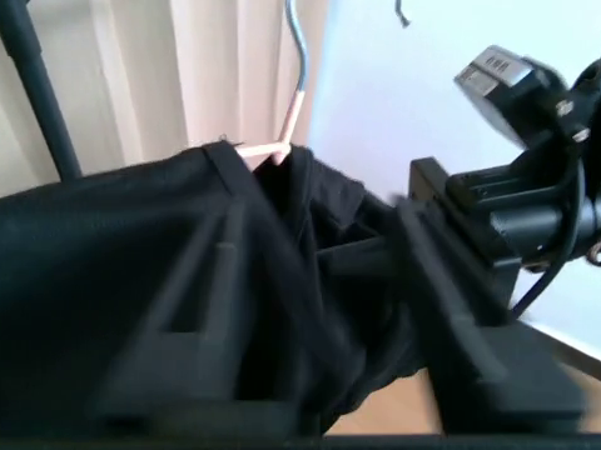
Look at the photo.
less depth (the surface at [237, 110] vs the surface at [372, 88]) ... surface at [237, 110]
the surface at [205, 109] z-depth (centimeters) ... 78.8
depth of the surface at [381, 135] (centimeters) ... 139.1
est. distance the surface at [381, 135] to the surface at [372, 88] (centimeters) ... 16.3
the surface at [272, 41]/the surface at [487, 141] closer to camera ... surface at [272, 41]
measured depth of the surface at [253, 50] (centimeters) ... 80.6
the surface at [272, 41]–the surface at [487, 141] distance (centimeters) ... 70.2
